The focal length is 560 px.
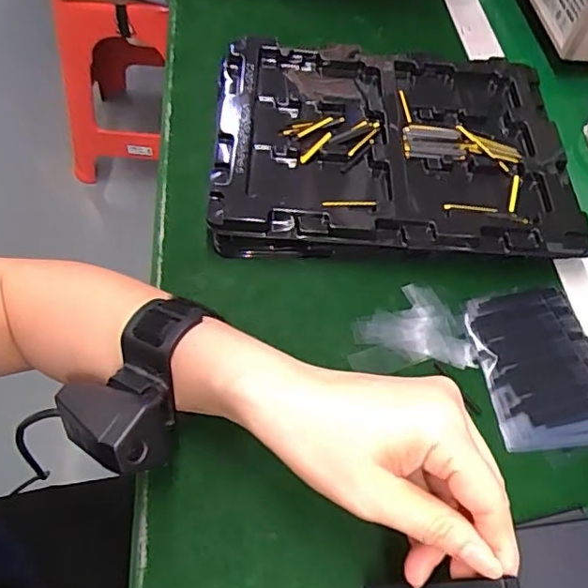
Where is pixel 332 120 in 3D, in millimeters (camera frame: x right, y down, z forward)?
(30, -137, 446)

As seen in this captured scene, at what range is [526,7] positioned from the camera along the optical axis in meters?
0.611

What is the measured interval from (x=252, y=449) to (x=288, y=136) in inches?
9.50

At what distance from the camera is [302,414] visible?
0.804ft

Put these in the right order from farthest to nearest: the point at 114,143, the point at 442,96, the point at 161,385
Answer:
the point at 114,143 → the point at 442,96 → the point at 161,385

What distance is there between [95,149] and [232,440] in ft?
3.778

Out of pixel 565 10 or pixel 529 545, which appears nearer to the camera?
pixel 529 545

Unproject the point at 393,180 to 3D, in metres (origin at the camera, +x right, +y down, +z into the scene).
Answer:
(0.075, -0.086, 0.424)

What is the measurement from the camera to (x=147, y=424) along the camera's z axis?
265 mm

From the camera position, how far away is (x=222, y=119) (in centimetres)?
42.8

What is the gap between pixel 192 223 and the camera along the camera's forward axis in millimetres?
417

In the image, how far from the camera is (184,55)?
513mm

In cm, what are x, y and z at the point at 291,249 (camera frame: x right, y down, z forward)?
(-0.2, -3.1, 39.8)

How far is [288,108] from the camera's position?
1.500 ft

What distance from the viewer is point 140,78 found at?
1.485 meters

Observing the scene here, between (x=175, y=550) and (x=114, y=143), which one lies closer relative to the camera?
(x=175, y=550)

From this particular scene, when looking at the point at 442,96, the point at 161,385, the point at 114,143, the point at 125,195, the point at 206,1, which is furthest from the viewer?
the point at 125,195

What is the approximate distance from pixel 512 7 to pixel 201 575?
2.136 ft

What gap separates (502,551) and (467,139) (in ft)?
1.058

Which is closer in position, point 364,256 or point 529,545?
point 529,545

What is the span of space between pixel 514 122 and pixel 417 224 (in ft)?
0.497

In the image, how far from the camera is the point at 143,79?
4.866ft

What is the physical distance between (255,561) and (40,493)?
373 millimetres
